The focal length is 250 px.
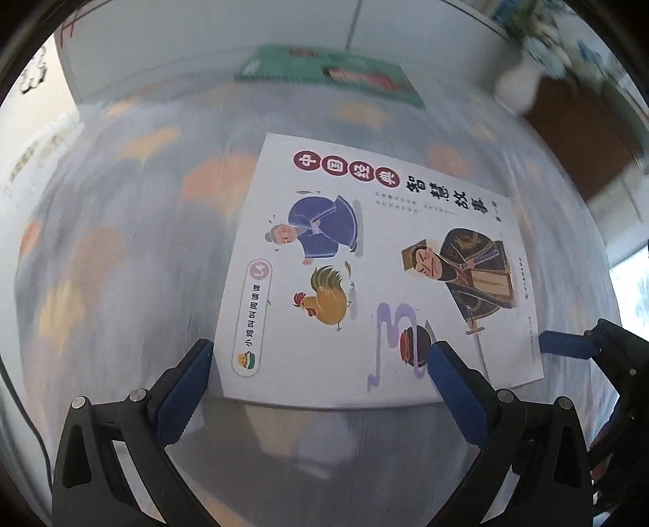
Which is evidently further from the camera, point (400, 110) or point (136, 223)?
point (400, 110)

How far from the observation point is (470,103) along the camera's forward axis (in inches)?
11.20

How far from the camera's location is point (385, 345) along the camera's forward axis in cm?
12.3

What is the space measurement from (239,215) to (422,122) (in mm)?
205

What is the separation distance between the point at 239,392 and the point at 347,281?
8.0 centimetres

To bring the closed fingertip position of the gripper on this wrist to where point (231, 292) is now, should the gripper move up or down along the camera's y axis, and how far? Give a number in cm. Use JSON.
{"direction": "up", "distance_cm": 2.4}

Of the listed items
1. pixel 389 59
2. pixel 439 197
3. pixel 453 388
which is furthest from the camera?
pixel 389 59

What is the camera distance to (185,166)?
15.4 cm

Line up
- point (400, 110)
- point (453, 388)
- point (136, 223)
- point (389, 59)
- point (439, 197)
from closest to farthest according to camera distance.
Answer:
1. point (453, 388)
2. point (136, 223)
3. point (439, 197)
4. point (400, 110)
5. point (389, 59)

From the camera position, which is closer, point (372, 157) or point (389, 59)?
point (372, 157)

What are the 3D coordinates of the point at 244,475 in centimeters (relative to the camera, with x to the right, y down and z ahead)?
(-3.9, 10.2, 8.8)

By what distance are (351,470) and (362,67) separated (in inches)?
16.55

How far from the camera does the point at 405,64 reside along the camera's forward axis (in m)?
0.305

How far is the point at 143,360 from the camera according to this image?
0.103 metres

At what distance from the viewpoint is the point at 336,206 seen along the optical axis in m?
0.151

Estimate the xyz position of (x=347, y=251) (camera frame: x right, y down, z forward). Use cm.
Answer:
(1.4, -1.1, 14.1)

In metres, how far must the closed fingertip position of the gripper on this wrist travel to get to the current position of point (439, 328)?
0.068

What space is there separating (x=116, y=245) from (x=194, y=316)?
0.259 feet

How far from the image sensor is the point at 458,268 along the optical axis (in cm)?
14.9

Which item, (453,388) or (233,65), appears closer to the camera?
(453,388)

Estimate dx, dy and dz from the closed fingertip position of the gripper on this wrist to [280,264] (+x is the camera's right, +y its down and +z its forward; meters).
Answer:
(-0.022, -0.038, 0.001)

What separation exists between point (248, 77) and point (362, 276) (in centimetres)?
26.0

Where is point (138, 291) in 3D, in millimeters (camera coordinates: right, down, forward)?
(-108, 12, 116)

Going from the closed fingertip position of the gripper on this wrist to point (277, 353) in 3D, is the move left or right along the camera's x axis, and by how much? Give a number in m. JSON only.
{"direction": "left", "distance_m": 0.022}

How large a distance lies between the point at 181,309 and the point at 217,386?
0.151 feet

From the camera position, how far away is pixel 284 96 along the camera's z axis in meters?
0.202

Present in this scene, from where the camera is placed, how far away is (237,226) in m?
0.142
